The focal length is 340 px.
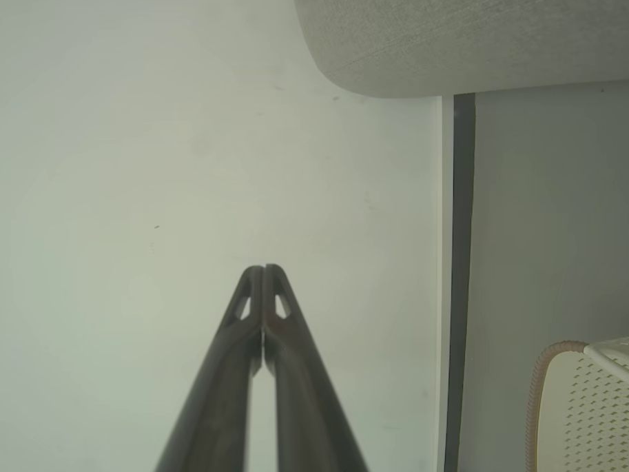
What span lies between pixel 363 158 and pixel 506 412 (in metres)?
0.50

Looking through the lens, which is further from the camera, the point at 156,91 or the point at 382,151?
the point at 382,151

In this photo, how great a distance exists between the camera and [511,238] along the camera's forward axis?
1.825ft

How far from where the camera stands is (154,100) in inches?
19.21

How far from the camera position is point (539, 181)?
504mm

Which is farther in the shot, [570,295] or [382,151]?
[382,151]

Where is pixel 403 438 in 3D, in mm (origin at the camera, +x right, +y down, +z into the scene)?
(186, 423, 691)

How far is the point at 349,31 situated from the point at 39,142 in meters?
0.46

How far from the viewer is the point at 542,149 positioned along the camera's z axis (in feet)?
1.62

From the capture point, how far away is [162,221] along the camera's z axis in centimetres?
52.6

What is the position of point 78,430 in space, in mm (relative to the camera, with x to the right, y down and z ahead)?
(-447, 367, 557)

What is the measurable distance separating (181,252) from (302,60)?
1.164 ft

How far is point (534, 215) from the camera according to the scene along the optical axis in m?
0.51

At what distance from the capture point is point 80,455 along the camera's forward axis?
0.57 meters

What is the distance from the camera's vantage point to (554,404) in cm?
41.1

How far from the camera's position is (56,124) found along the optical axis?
455 millimetres

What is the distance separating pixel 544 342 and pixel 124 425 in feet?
2.42

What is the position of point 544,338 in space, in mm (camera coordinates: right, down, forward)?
(338, 152, 519)

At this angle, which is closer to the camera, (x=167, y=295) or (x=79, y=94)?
(x=79, y=94)

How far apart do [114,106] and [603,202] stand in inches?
25.34

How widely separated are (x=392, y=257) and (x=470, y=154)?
8.12 inches
